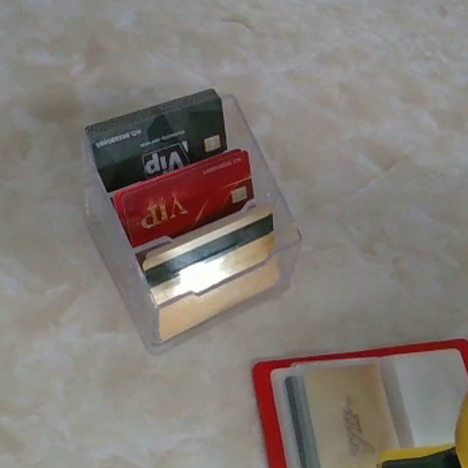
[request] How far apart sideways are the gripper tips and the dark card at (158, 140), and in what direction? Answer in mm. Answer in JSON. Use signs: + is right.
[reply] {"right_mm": -20}
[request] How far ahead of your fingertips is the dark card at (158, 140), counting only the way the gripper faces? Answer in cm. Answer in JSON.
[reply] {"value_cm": 22.4}
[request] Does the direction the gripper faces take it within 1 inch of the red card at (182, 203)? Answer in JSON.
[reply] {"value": false}
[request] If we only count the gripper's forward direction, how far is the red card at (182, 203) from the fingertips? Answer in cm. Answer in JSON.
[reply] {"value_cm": 21.2}
